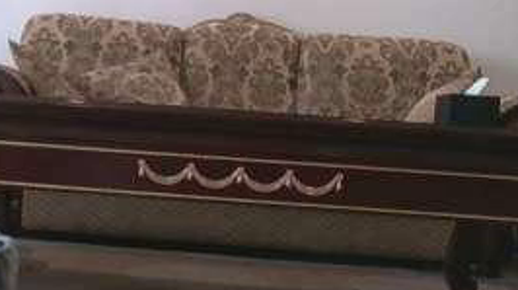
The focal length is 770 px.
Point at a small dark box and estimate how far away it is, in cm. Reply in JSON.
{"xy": [454, 108], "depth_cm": 181.4}
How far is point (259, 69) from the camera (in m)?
3.443
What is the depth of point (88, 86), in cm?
320.7
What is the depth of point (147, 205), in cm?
280.8
